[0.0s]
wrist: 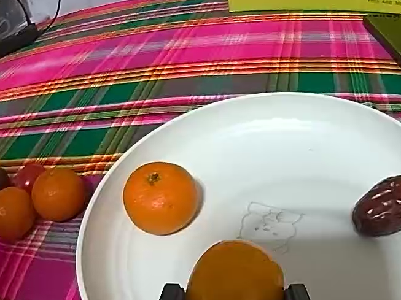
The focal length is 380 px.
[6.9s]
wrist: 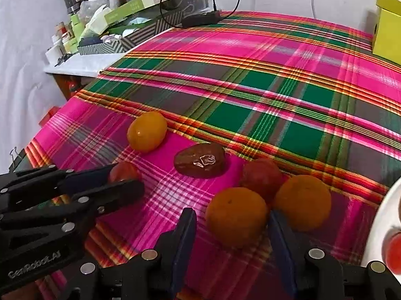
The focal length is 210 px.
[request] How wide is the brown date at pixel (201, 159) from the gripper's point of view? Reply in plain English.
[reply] Around 26 millimeters, I'd say.
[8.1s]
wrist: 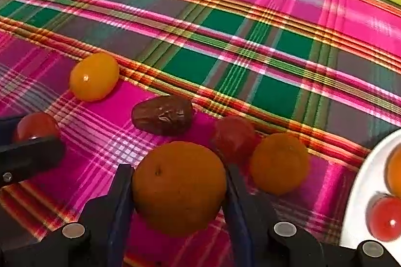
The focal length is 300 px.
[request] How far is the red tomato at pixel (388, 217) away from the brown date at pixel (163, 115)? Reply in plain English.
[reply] That's roughly 151 millimeters.
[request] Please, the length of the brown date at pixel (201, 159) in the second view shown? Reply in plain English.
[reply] I make the brown date at pixel (201, 159) in the second view shown about 41 millimeters.
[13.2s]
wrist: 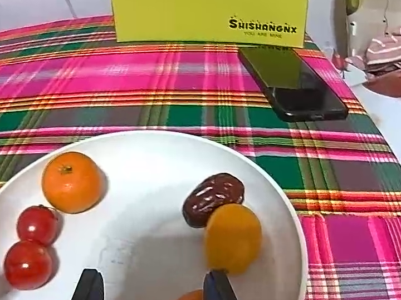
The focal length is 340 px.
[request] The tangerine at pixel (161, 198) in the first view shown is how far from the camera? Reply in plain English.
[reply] The depth is 188 millimeters.
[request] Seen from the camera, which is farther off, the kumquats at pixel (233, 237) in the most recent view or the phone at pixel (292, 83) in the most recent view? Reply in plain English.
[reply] It's the phone.
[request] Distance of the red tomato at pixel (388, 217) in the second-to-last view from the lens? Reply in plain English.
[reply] Depth: 126 millimeters.
